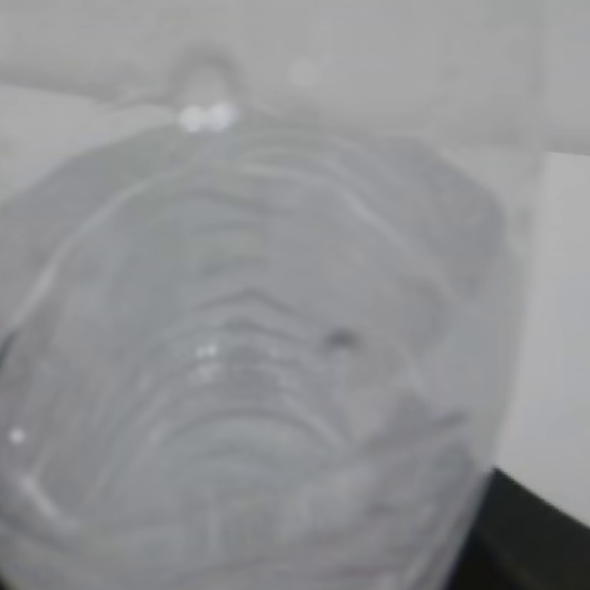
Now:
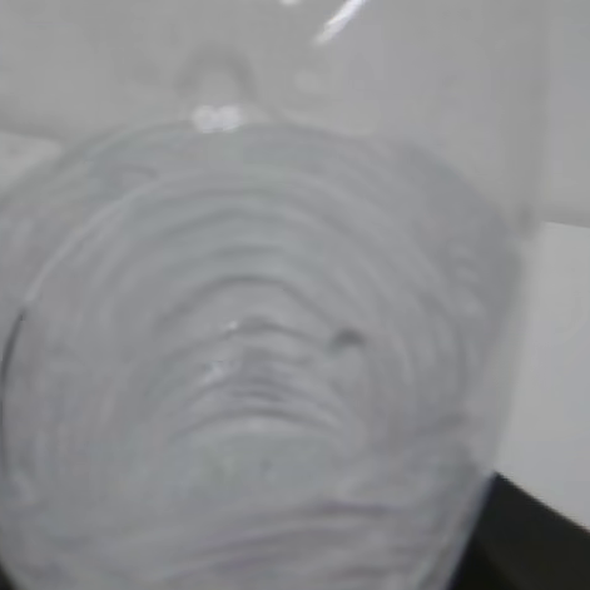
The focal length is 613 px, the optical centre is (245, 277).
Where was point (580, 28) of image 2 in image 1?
out of view
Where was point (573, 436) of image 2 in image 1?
out of view
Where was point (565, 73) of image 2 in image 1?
out of view
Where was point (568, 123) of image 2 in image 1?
out of view
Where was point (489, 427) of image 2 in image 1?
out of view
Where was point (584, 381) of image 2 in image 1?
out of view
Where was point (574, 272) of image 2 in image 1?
out of view
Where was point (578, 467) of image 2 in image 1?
out of view
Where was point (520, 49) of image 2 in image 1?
out of view
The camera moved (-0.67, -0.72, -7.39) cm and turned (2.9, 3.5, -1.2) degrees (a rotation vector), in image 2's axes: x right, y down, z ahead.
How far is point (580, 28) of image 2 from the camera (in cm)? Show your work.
Match in image 1: out of view, so can't triangulate
Depth ≈ 37.9 cm
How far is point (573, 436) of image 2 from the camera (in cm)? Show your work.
Match in image 1: out of view, so can't triangulate
Depth ≈ 29.4 cm
